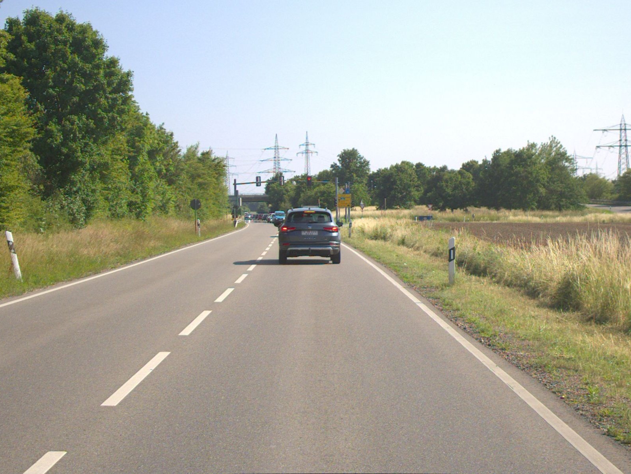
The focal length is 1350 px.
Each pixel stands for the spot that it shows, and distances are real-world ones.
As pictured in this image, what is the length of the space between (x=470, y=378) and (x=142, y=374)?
2993 mm

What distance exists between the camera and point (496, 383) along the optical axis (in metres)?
11.9

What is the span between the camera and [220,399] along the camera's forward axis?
10915 millimetres

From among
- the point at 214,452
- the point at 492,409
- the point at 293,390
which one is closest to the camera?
the point at 214,452

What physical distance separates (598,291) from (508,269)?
1095 cm

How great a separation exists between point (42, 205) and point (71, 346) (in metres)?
30.8

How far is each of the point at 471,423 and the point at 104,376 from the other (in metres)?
3.96

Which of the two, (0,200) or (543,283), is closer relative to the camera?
(543,283)

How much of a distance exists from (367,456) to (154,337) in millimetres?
7906

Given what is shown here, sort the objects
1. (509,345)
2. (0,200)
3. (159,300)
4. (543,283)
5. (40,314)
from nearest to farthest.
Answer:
1. (509,345)
2. (40,314)
3. (159,300)
4. (543,283)
5. (0,200)

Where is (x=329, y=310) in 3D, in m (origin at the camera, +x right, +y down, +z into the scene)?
(0.21, 1.09, 20.23)

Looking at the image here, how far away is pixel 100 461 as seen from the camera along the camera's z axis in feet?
26.8

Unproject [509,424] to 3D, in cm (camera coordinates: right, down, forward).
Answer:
(139, 134, 970)

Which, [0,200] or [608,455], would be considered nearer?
[608,455]

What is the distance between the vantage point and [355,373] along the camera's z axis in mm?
12599

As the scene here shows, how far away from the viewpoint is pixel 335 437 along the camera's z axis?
30.1 feet

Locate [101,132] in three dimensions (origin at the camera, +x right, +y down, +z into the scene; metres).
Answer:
(-8.35, -4.06, 52.84)

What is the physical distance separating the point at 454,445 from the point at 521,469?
836 millimetres

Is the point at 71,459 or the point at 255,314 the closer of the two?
the point at 71,459

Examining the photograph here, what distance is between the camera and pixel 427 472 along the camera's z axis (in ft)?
25.5

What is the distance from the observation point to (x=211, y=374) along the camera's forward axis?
12426 millimetres

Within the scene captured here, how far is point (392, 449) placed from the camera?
8.60m

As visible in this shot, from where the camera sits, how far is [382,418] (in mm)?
9834
